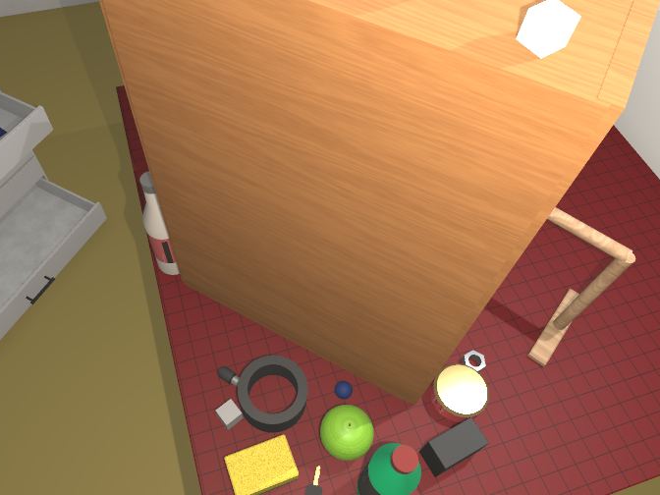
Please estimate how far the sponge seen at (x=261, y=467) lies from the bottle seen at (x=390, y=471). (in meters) Around 0.210 m.
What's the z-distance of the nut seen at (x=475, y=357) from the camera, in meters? The depth is 0.934 m.
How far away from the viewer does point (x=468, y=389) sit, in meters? I'd say 0.876 m.
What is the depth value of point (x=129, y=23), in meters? Its depth is about 0.513 m.
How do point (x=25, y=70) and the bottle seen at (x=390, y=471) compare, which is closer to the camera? The bottle seen at (x=390, y=471) sits closer.
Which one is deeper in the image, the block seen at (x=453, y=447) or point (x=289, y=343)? It would be point (x=289, y=343).
